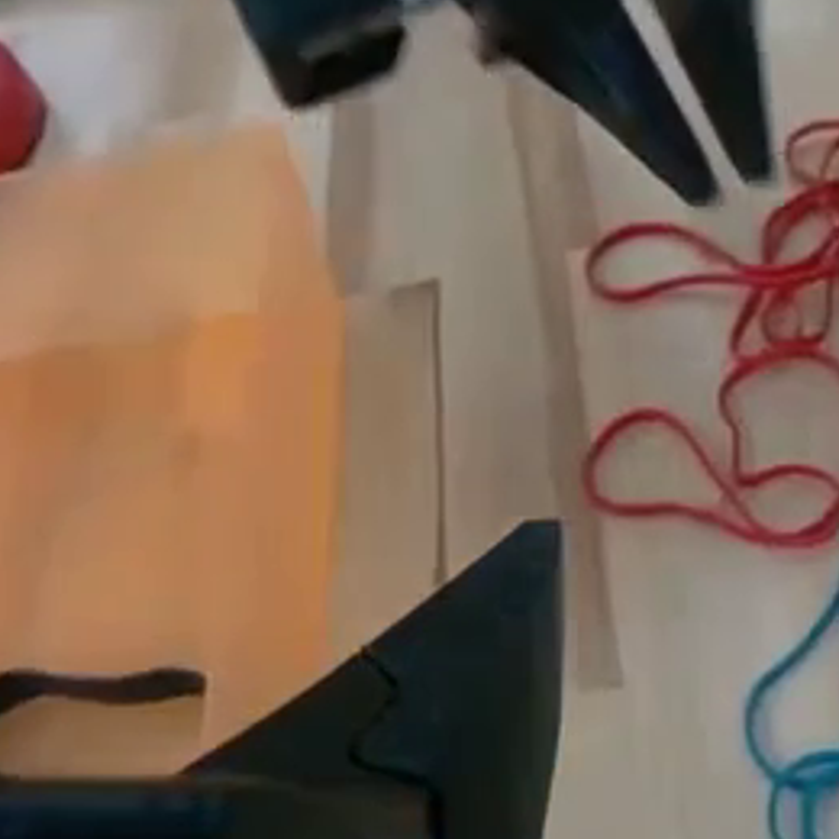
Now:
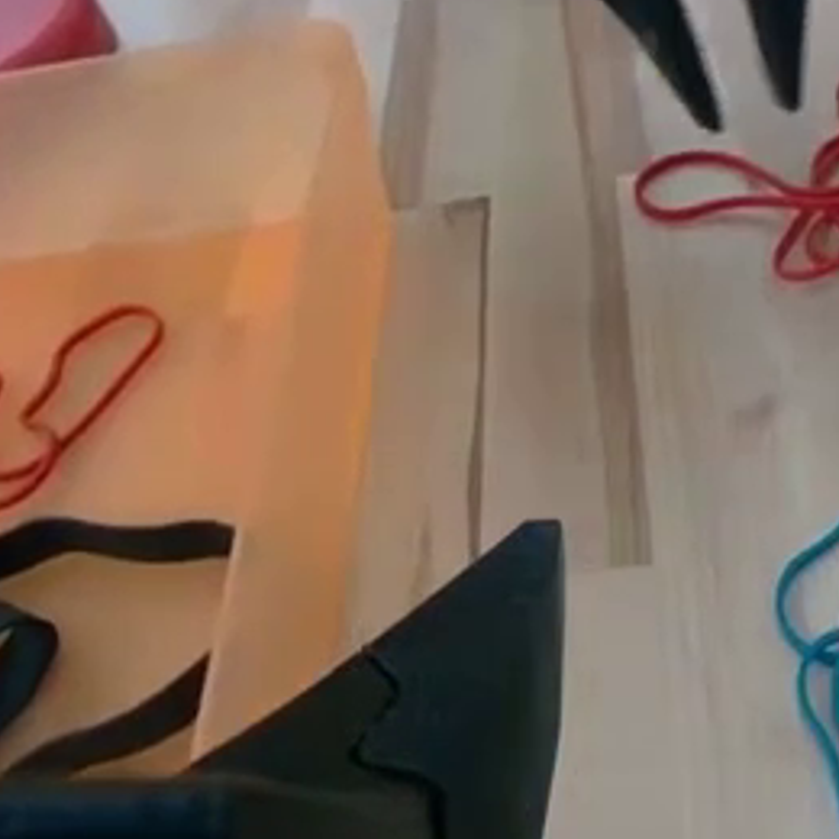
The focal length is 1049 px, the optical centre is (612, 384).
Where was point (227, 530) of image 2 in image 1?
[197, 676]
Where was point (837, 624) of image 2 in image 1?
[809, 736]
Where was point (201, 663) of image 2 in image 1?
hidden
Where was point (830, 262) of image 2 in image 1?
[786, 344]
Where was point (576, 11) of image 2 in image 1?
[515, 75]
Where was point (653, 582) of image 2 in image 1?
[624, 705]
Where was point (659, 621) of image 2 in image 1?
[632, 749]
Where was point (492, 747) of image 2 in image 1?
on the gripper
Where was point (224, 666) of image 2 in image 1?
out of view
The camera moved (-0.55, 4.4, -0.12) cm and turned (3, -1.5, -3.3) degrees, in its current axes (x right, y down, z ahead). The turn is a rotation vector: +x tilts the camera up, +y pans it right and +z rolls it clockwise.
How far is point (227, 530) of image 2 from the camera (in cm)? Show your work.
In image 1: (197, 676)
Lens distortion: small
Corrected for the turn = (197, 676) rotated by (-3, 1.5, 3.3) degrees = (205, 709)
Disparity in y = 709 - 530 = 179 px
Pixels from centre = 709 - 384 = 325 px
Depth = (focal length × move down - pixels from centre × move ahead) / disparity = (1049 × 4.4 - 325 × (-0.12)) / 179 = (4615.6 - (-39)) / 179 = 4654.6 / 179 = 26.0 cm
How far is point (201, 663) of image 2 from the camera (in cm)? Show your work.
In image 1: hidden, so can't triangulate
Depth by eye ≈ 24.3 cm
